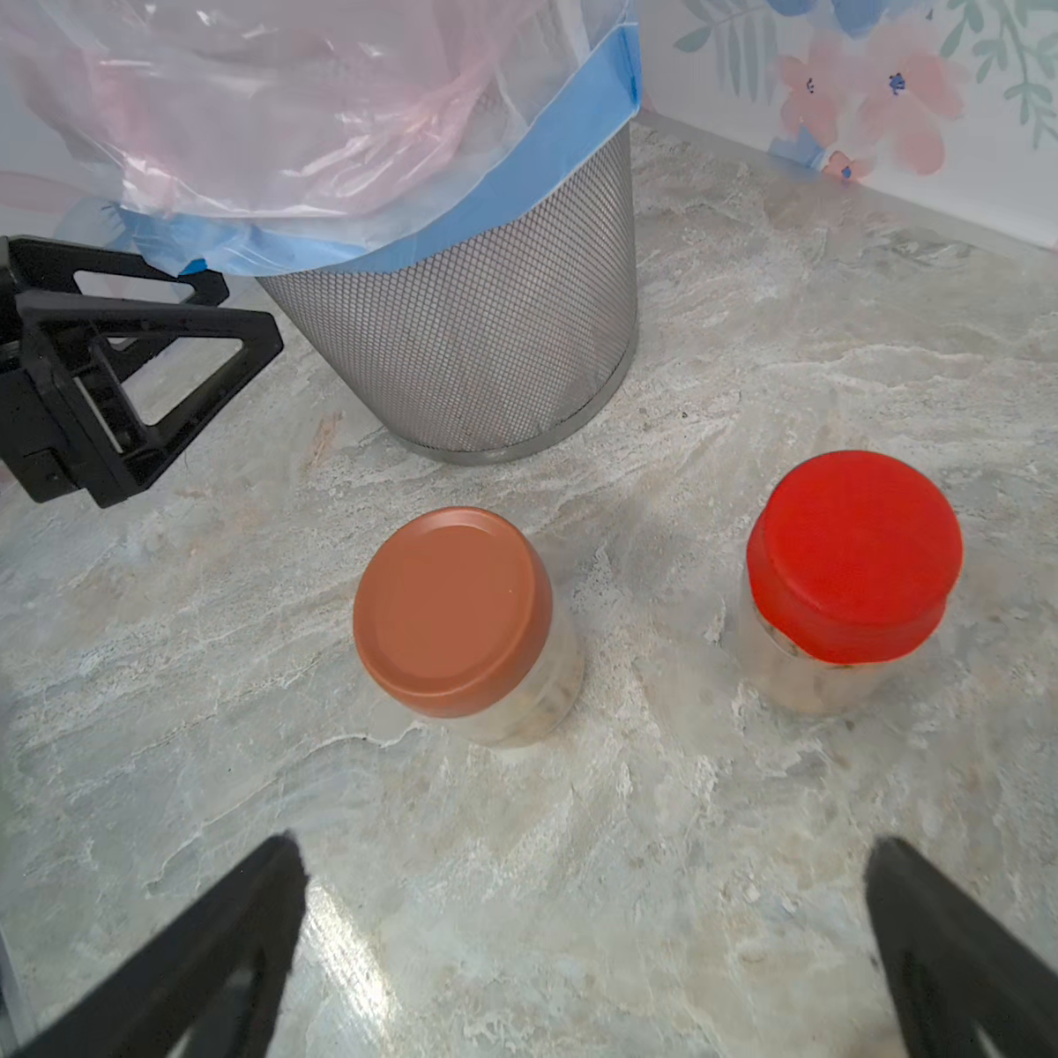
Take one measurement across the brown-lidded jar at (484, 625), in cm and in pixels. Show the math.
True size ≈ 7.7 cm
Edge pixels: (377, 682), (552, 590)
Size in the image = √((552 - 377)² + (682 - 590)²) = 198 px
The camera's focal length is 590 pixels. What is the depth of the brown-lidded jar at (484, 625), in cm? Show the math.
Distance = focal length · true size / size in the image = 590 · 7.7 / 198 = 22.9 cm
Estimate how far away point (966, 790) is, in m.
0.278
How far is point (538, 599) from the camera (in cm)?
24.3
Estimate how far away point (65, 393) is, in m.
0.203
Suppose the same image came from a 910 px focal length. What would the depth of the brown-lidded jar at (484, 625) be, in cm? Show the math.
Distance = focal length · true size / size in the image = 910 · 7.7 / 198 = 35.4 cm
